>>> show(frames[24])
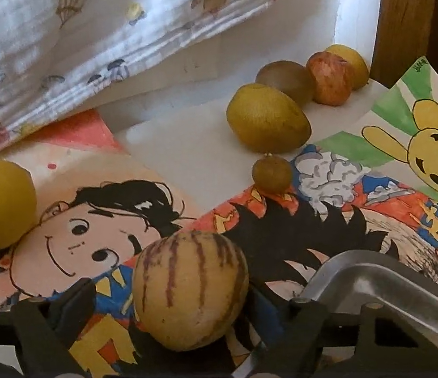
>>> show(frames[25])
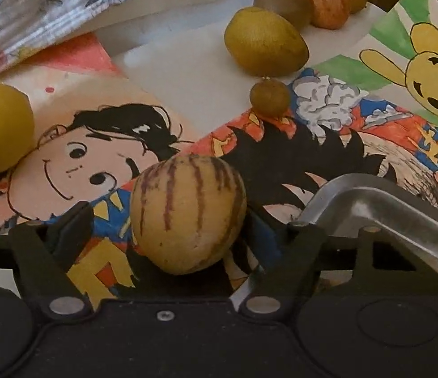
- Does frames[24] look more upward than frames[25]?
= yes
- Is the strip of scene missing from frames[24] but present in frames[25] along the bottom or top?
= bottom
